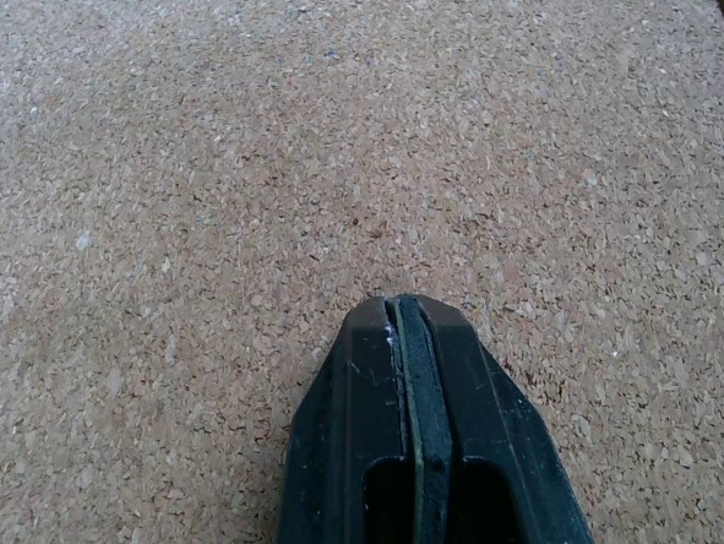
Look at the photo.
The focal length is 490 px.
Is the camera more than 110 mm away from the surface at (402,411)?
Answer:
no
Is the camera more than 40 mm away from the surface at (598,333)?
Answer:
yes
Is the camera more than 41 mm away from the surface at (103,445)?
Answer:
yes
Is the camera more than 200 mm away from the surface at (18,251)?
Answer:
no
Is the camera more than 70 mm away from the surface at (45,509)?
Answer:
yes
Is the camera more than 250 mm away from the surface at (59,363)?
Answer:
no
